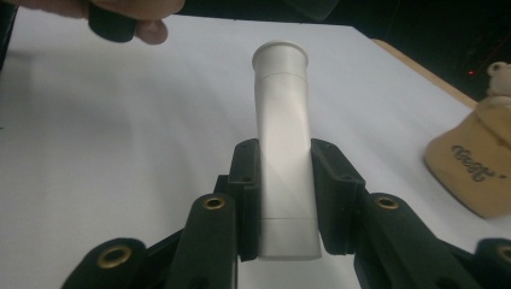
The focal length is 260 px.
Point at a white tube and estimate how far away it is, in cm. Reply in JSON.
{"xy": [289, 237], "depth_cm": 7.2}
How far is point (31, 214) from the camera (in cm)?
13.4
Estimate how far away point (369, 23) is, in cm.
122.6
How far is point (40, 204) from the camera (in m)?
0.138
